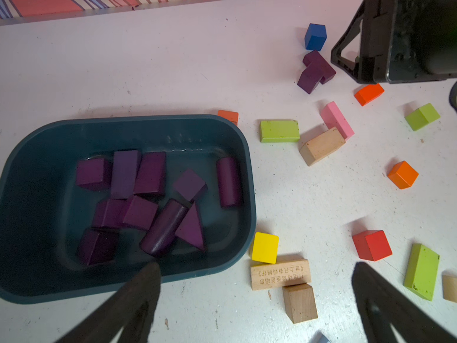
Taken left-right from the claw, the storage bin at pixel (32, 159) is located 23.9 centimeters to the left.
